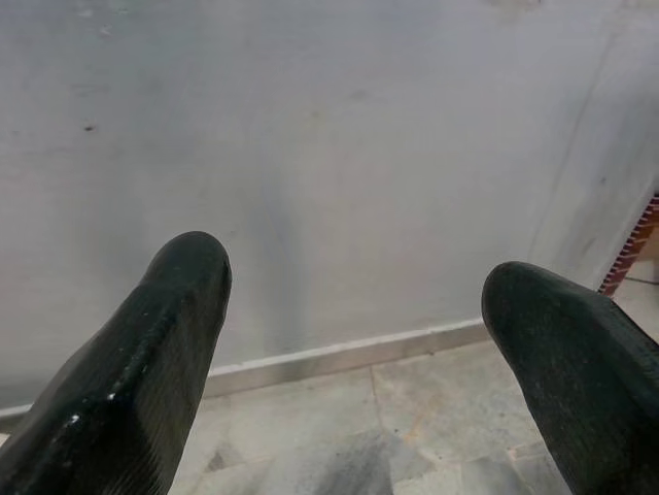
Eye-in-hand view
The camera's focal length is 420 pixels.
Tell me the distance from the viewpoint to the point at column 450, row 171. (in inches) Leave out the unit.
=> 32.5
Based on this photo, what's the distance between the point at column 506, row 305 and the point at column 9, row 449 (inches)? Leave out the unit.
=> 3.6
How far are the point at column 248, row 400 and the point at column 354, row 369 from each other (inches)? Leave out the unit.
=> 10.7
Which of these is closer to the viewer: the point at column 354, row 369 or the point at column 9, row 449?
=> point at column 9, row 449
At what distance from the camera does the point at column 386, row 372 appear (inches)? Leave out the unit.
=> 42.3
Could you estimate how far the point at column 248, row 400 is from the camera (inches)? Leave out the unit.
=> 39.0
